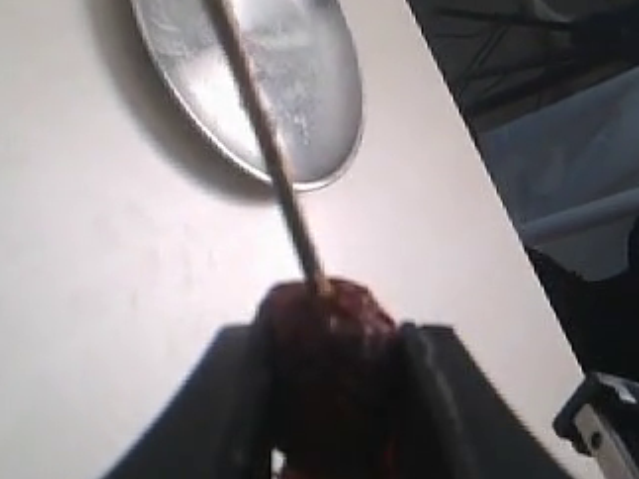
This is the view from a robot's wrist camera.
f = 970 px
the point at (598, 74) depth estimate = 2.37 meters
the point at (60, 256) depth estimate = 0.42 meters
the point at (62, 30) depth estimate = 0.46 meters
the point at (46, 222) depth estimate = 0.42 meters
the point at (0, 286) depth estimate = 0.39 meters
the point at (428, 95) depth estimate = 0.74 meters
